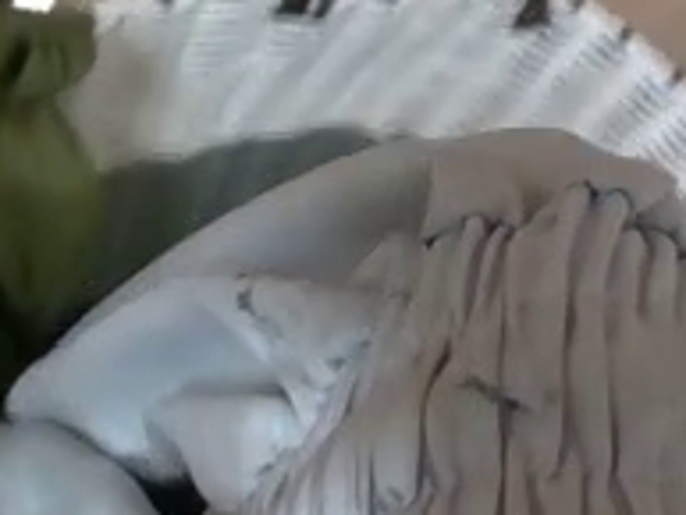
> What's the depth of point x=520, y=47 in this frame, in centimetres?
About 64.4cm from the camera.
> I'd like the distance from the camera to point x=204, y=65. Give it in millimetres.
It's roughly 586mm from the lens.
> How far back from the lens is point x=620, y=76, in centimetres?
Its depth is about 65.5cm.
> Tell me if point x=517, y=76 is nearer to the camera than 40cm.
No
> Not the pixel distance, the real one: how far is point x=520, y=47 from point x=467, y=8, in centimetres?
approx 5.1cm
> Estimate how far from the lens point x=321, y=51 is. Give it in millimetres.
It's about 611mm away.
